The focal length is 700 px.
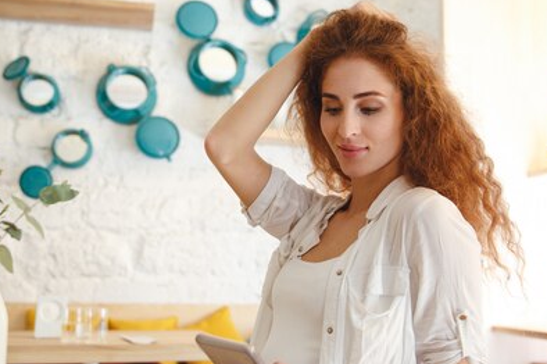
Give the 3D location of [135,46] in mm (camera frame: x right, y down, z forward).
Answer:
(-728, -712, 3710)

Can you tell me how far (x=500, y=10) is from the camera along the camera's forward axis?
3349mm

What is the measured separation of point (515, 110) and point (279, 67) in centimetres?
219

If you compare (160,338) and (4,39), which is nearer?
(160,338)

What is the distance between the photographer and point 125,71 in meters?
3.61

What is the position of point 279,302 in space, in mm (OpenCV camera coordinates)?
(11, 207, 1201)

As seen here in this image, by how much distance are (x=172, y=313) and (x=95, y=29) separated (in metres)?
1.53

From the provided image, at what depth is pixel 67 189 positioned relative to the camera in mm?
1103

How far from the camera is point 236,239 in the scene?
3.68m

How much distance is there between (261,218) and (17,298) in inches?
94.9

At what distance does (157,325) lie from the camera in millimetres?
3402

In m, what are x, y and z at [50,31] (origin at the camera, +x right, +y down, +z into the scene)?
(-1.15, -0.78, 3.63)

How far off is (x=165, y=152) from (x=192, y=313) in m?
0.84

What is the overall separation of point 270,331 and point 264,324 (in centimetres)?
3

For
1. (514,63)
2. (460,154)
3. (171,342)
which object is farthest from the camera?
(514,63)

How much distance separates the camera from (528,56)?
3339 mm

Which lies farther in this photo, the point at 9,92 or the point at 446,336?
the point at 9,92

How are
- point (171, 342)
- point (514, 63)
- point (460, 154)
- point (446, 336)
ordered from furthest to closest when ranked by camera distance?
point (514, 63) → point (171, 342) → point (460, 154) → point (446, 336)

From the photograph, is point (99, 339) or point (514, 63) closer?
point (99, 339)

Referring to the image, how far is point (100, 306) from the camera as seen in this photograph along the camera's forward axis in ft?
11.4

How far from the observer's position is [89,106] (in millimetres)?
3618

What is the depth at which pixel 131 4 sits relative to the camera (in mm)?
3436

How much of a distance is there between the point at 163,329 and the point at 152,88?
1248 millimetres
